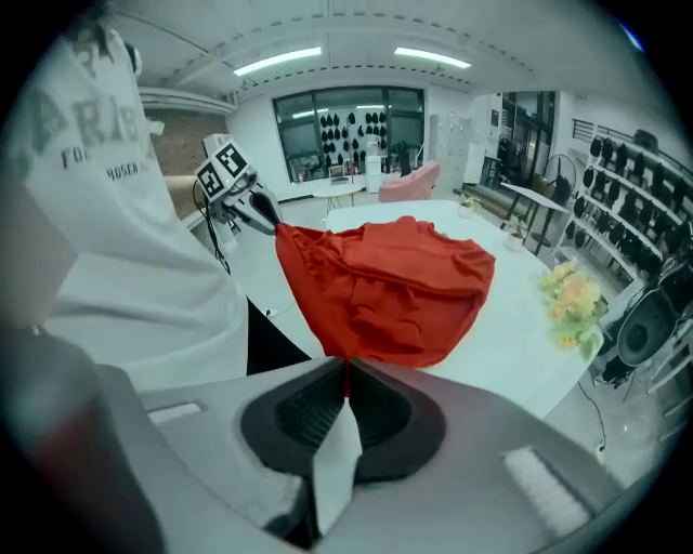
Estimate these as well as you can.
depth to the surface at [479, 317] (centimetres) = 24.7
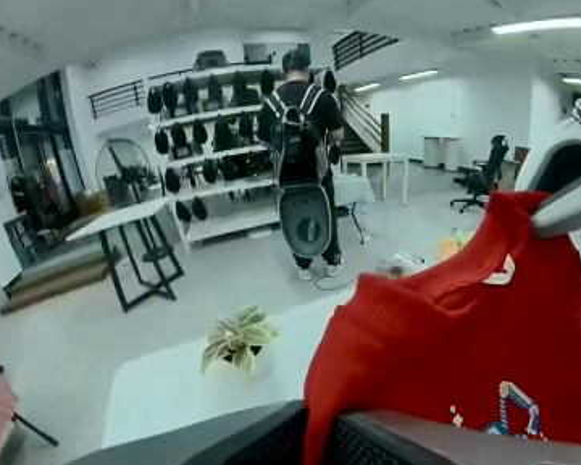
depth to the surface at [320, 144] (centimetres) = 143.4
